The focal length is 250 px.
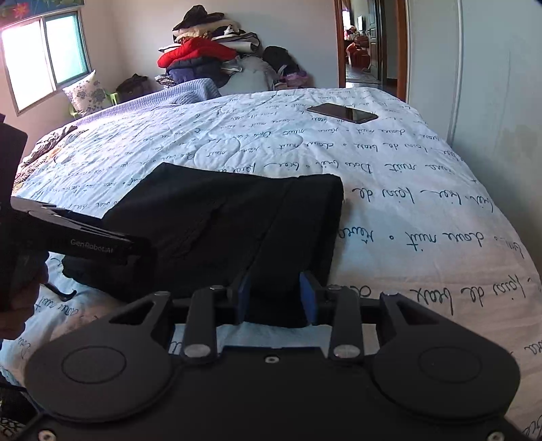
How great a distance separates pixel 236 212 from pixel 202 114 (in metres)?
0.527

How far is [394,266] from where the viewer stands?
19.5cm

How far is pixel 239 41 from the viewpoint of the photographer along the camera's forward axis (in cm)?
185.2

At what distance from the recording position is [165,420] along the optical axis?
0.034 meters

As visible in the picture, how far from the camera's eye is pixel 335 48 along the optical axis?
2.046m

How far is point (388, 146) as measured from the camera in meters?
0.357

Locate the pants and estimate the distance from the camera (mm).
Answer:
[237, 223], 230 mm

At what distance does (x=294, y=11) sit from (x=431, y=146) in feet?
8.035

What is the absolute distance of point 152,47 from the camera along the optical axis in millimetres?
2247

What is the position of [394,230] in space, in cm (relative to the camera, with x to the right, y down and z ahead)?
(11.8, 0.8, 22.6)

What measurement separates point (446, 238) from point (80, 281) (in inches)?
15.10

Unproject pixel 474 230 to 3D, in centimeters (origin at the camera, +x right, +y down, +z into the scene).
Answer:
(21.2, 0.8, 20.5)

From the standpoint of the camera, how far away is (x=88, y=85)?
70.98 inches

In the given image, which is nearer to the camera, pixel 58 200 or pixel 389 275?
pixel 389 275

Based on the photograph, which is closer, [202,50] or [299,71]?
[202,50]

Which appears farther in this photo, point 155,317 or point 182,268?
point 182,268

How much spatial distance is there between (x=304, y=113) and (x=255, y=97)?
269mm

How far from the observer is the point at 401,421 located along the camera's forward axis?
0.109 ft
